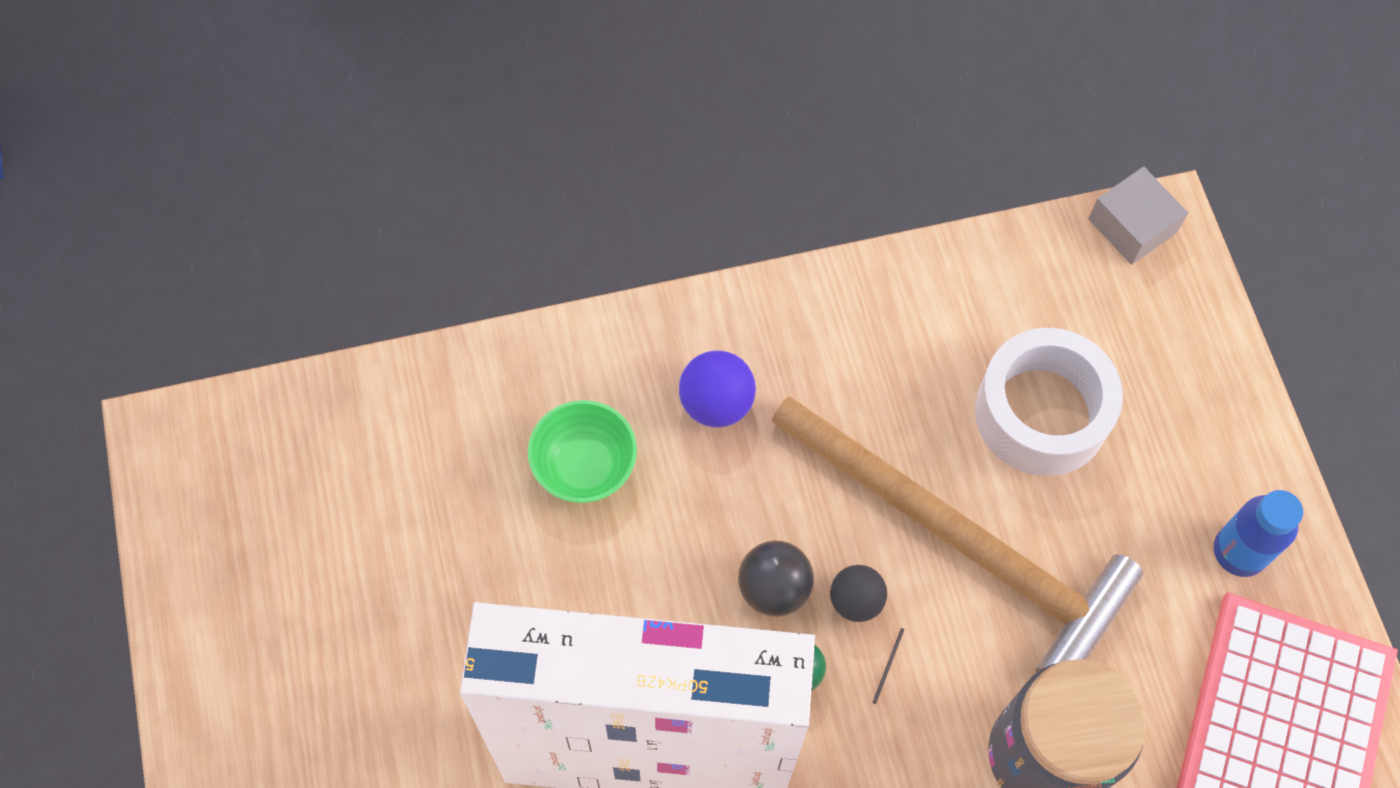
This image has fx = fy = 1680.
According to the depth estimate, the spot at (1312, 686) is 124 centimeters from the camera.
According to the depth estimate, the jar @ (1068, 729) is 111 centimeters from the camera.
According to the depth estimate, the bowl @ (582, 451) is 132 centimeters from the camera.
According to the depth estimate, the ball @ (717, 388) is 128 centimeters from the camera.
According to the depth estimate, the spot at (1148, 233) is 137 centimeters from the camera.
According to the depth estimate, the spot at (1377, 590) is 220 centimeters from the camera.
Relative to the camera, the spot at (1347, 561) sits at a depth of 129 centimeters.
